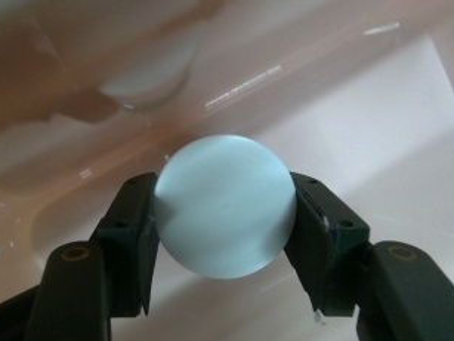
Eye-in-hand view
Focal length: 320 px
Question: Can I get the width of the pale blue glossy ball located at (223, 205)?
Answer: 4.0 centimeters.

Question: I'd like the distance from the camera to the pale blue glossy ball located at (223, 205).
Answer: 8.8 centimeters.

